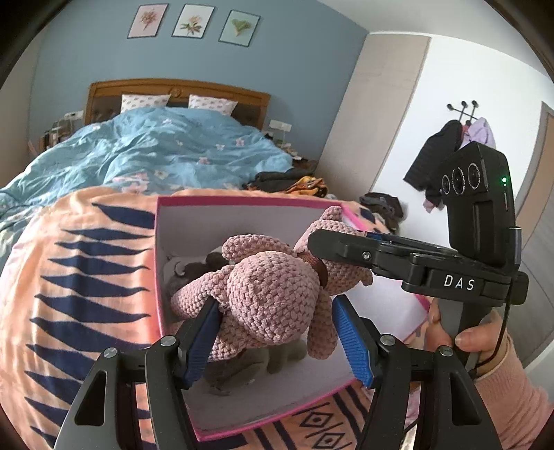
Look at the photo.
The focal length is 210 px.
Could you estimate how far the pink crocheted bear near (274, 298) is from the camera?
(A) 9.6 centimeters (B) 14.8 centimeters
A
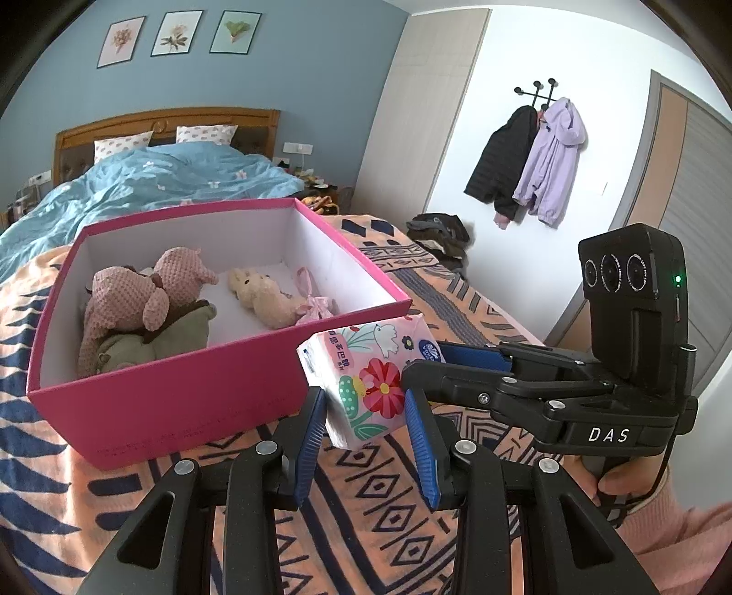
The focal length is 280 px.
Could you estimate how far the rigid pink cardboard box near (183, 394) is from the camera?
(A) 13.8 centimeters (B) 19.3 centimeters
A
